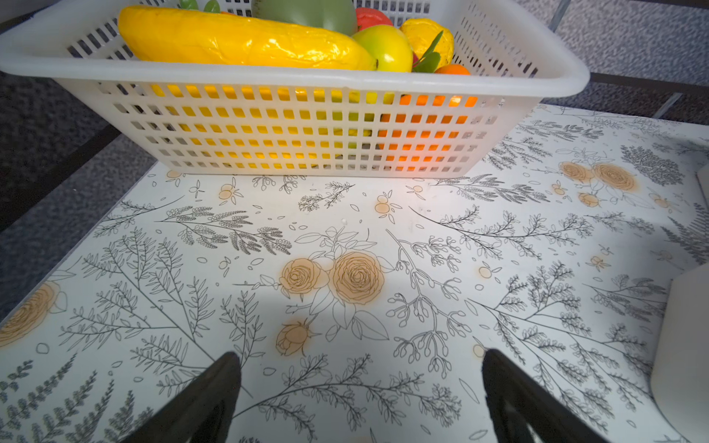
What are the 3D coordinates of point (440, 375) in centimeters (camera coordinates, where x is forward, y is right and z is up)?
(14.7, 4.8, -8.6)

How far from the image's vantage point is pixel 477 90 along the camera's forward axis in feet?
0.444

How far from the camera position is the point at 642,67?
1.092 feet

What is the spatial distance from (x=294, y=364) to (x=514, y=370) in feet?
0.386

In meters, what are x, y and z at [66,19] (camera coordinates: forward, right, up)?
(0.159, -0.187, 0.120)

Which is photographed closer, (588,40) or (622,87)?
(588,40)

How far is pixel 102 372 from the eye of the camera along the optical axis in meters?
0.139

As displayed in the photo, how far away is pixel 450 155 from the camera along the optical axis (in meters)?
0.199

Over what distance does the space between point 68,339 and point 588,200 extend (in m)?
0.411

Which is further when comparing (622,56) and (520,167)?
(622,56)

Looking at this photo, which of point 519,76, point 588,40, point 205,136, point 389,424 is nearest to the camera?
point 389,424

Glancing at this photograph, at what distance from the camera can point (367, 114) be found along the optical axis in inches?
6.41

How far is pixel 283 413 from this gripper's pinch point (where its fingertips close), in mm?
72

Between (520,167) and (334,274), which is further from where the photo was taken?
(520,167)

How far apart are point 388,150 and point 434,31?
0.167m

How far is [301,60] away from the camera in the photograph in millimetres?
149

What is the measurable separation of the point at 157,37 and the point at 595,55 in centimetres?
48.4

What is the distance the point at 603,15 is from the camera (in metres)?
0.302

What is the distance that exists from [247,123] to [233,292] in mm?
107

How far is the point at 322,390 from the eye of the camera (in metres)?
0.140

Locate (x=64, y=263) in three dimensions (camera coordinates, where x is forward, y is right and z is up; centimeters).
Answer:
(17.4, -20.6, -2.8)

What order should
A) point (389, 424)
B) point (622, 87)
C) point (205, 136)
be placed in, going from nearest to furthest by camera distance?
point (389, 424) → point (205, 136) → point (622, 87)

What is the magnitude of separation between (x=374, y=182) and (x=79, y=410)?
23.0 cm

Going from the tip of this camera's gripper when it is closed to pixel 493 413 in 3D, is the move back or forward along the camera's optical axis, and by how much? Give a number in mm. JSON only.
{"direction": "back", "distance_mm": 20}

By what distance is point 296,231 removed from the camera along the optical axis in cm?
19.9

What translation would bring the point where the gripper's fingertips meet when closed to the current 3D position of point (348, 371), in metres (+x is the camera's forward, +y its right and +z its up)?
(0.050, -0.006, -0.033)

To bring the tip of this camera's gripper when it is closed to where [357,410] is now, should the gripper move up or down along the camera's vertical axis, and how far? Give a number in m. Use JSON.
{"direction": "down", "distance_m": 0.046}
